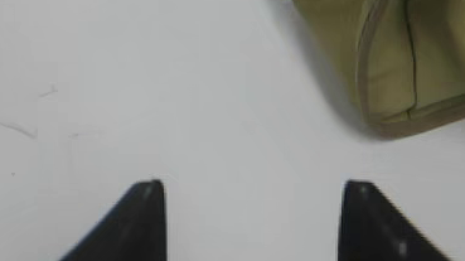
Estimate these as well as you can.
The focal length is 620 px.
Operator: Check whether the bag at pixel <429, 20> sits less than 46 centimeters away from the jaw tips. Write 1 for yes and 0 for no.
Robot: 1
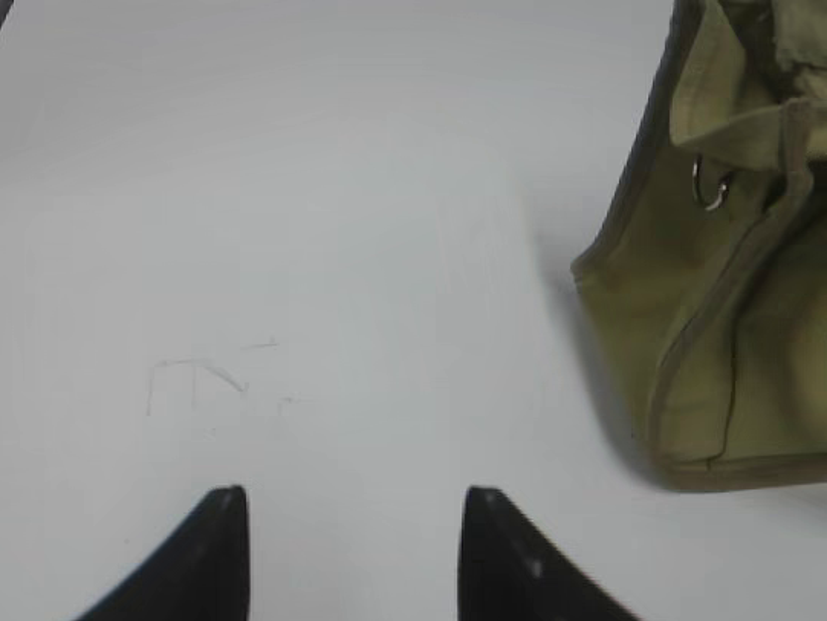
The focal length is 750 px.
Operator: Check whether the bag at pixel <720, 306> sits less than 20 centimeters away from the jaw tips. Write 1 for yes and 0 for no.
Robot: 0
